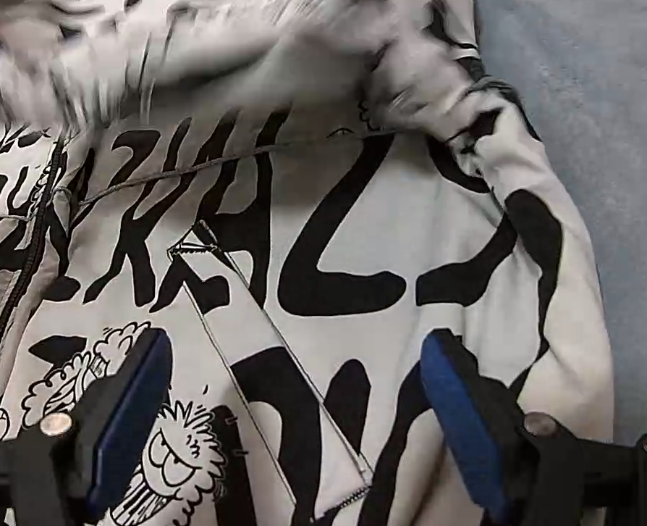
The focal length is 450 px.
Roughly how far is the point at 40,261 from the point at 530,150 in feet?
0.871

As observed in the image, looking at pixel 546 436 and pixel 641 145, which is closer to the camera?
pixel 546 436

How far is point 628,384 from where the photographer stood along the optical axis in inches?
4.37

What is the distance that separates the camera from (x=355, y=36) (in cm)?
13.8

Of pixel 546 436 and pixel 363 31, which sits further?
pixel 363 31

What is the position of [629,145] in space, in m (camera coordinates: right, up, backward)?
(0.129, 0.045, -0.148)

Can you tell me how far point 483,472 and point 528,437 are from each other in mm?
10

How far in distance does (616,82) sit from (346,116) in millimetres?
135

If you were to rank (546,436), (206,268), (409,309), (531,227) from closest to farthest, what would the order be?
(546,436) → (531,227) → (409,309) → (206,268)

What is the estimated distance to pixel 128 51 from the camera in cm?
14.0

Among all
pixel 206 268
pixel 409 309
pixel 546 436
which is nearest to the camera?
pixel 546 436

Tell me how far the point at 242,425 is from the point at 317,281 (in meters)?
0.059

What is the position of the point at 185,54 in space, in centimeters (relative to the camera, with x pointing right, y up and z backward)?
(-4.8, 7.3, -13.9)

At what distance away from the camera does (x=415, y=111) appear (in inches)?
6.17

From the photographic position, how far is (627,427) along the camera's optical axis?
105mm

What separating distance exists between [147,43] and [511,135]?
0.441 ft

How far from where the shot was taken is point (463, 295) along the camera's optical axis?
5.26 inches

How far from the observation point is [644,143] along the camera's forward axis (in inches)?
5.75

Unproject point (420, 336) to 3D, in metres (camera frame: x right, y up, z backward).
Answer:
(0.030, -0.023, -0.135)

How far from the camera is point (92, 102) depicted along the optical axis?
14.9 cm

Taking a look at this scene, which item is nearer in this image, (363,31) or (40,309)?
(363,31)

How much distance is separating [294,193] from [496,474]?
0.477ft

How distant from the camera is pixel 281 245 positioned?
0.178 meters
